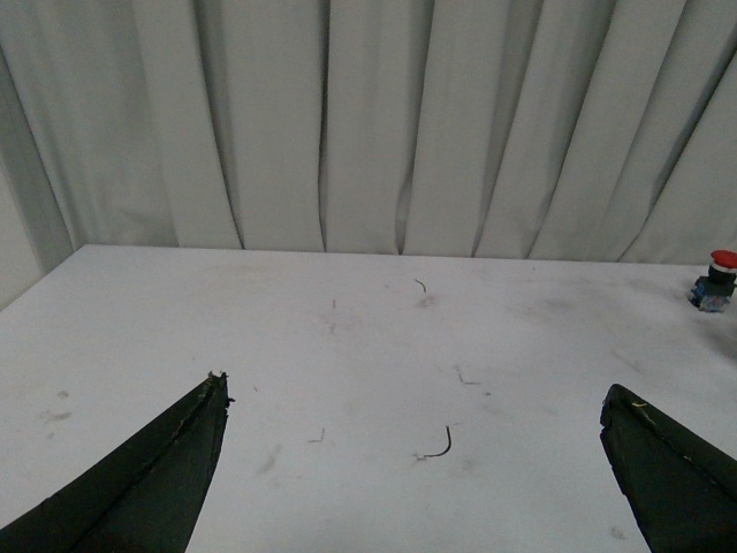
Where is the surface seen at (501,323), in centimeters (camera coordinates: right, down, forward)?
(16.2, 4.9, 56.3)

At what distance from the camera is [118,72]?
21.79 inches

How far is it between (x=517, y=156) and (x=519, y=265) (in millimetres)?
173

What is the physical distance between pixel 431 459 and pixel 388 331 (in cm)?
18.2

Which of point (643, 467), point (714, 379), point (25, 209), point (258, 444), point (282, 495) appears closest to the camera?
point (643, 467)

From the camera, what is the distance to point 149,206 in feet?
2.185

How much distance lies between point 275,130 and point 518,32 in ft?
1.011

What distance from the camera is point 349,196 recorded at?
636 mm

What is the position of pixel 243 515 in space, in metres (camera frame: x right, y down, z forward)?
(-0.093, 0.172, 0.338)

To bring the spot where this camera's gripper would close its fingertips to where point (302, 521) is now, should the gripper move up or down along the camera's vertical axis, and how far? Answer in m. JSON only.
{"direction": "down", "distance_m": 0.154}

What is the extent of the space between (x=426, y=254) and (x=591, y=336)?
25.7 centimetres

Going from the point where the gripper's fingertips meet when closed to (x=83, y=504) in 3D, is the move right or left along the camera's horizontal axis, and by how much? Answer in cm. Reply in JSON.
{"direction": "left", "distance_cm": 4.9}

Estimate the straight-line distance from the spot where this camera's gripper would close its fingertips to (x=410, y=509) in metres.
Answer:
0.289

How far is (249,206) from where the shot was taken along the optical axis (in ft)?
2.134

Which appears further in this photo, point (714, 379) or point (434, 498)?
point (714, 379)

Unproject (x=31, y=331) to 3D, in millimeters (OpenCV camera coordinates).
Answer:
(-387, 56, 522)

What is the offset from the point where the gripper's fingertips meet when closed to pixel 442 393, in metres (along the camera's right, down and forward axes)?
(0.064, 0.088, 0.354)

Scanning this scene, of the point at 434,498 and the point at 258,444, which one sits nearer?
the point at 434,498

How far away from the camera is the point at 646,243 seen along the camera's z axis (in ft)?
2.228

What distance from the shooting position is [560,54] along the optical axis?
520 millimetres

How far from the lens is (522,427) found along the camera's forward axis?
0.421 meters

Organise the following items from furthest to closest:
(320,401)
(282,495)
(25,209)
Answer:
(25,209) > (320,401) > (282,495)

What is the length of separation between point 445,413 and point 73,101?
0.579 meters

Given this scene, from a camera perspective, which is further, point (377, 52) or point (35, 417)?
point (377, 52)

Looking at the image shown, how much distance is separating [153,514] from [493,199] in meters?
0.618

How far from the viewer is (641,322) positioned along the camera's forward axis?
0.575 meters

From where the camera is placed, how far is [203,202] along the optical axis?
0.646 m
